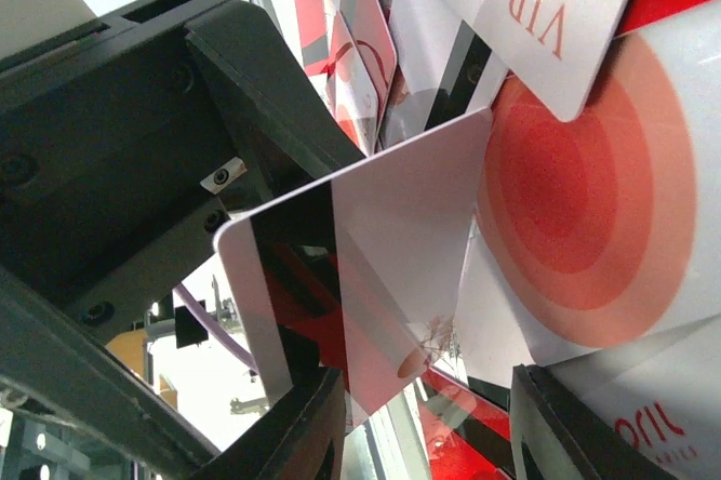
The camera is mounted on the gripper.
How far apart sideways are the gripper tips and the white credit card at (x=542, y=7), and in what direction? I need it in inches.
right by 0.6
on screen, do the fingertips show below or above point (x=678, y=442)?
above
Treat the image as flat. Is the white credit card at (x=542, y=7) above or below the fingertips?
above
